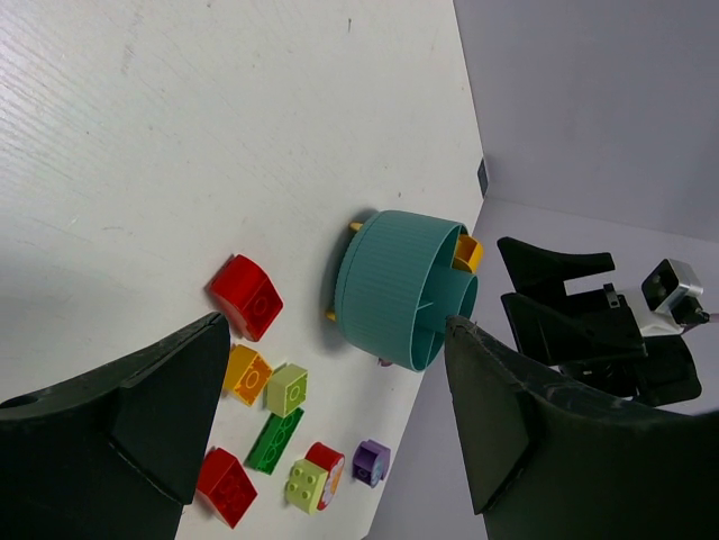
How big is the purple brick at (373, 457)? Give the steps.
True size ≈ 5.6 cm
Edge pixels: (362, 480), (380, 444)
Size in pixels = √((380 − 362)² + (480 − 444)²) = 40 px
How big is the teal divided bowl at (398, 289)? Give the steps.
True size ≈ 13.5 cm
Edge pixels: (383, 358), (430, 217)
Size in pixels = √((430 − 383)² + (358 − 217)²) = 149 px
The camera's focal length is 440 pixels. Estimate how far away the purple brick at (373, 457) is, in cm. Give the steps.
Distance from the camera = focal length × true size ÷ size in pixels = 440 × 5.6 ÷ 40 = 61.6 cm
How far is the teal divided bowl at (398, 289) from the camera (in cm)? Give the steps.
Distance from the camera = focal length × true size ÷ size in pixels = 440 × 13.5 ÷ 149 = 39.9 cm
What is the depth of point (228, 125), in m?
0.26
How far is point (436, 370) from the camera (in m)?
0.86
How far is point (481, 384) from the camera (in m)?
0.10
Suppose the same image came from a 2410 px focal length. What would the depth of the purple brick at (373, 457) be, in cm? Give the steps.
Distance from the camera = focal length × true size ÷ size in pixels = 2410 × 5.6 ÷ 40 = 337.4 cm
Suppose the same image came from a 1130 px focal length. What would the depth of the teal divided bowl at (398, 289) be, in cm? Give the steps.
Distance from the camera = focal length × true size ÷ size in pixels = 1130 × 13.5 ÷ 149 = 102.4 cm
